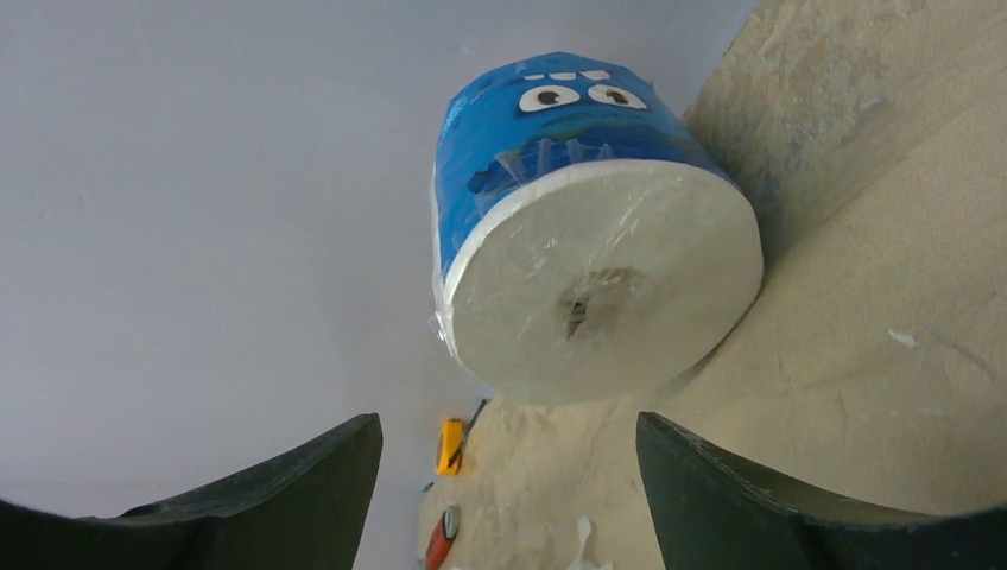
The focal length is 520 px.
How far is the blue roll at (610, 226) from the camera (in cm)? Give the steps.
Real size ≈ 10.4 cm
Edges: (434, 229), (757, 225)
Apparent size = √((757 − 434)² + (229 − 225)²) = 323 px
Depth = focal length × real size ÷ apparent size = 520 × 10.4 ÷ 323 = 16.7 cm
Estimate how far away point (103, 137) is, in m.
0.240
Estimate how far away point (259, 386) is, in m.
0.479
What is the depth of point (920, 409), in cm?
12.8
